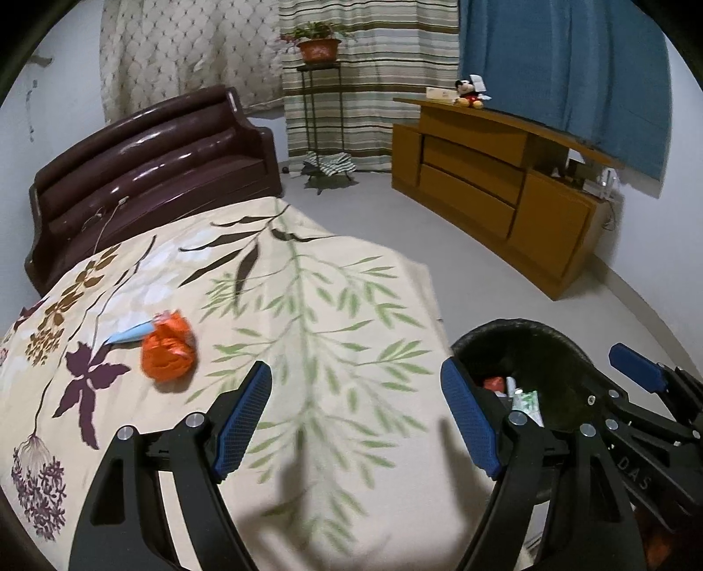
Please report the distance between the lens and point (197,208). 138.1 cm
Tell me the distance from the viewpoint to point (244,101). 168.1 cm
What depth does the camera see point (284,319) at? 20.8 cm
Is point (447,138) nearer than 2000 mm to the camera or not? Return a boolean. True
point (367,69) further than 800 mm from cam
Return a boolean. True
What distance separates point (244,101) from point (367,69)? 103.3 cm
